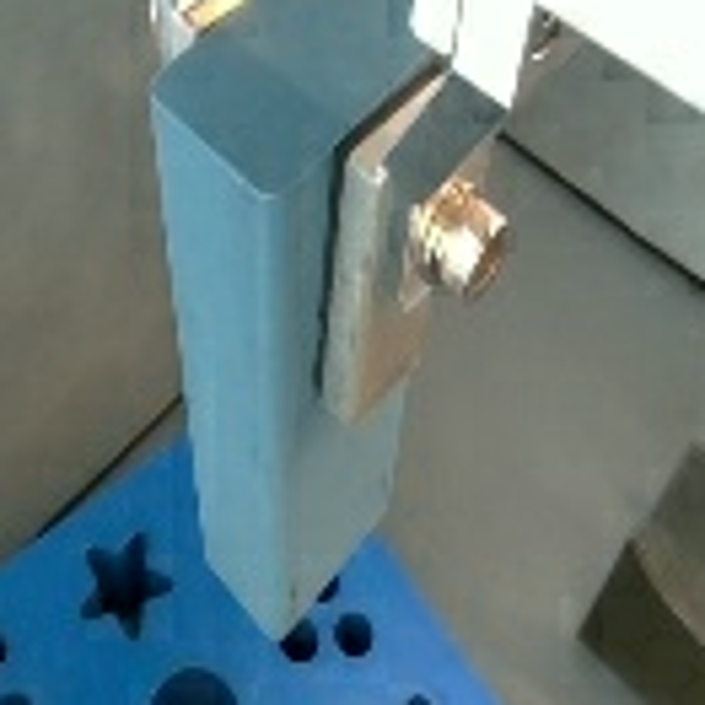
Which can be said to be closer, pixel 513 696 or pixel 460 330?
pixel 513 696

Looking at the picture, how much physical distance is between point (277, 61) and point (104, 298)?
0.377 m

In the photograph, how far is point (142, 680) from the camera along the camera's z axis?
370 millimetres

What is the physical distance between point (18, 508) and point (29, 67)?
0.183 m

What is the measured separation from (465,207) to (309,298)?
0.026 m

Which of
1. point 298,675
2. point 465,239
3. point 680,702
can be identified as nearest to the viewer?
point 465,239

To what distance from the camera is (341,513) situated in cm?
18.6

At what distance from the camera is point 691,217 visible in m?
0.627

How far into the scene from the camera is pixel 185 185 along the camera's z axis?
0.130m

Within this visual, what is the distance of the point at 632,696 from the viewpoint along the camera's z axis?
454 mm

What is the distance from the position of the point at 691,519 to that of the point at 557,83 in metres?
0.279

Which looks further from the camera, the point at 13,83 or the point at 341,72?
the point at 13,83

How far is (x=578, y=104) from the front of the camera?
0.660m

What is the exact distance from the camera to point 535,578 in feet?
1.595

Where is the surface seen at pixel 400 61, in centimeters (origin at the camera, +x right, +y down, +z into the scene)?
(0.7, -3.2, 13.0)

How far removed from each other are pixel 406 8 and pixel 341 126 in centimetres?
2.3

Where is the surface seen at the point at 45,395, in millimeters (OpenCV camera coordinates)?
(-172, 18, 457)

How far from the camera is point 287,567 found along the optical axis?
0.581ft

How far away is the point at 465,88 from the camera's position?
118 millimetres

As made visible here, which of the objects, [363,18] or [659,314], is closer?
[363,18]

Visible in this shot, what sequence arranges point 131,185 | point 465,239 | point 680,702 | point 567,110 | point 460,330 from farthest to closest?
point 567,110 > point 460,330 > point 131,185 > point 680,702 > point 465,239

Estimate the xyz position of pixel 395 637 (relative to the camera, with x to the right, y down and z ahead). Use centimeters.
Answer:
(2.0, 10.2, 39.9)

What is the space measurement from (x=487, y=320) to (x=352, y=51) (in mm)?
465
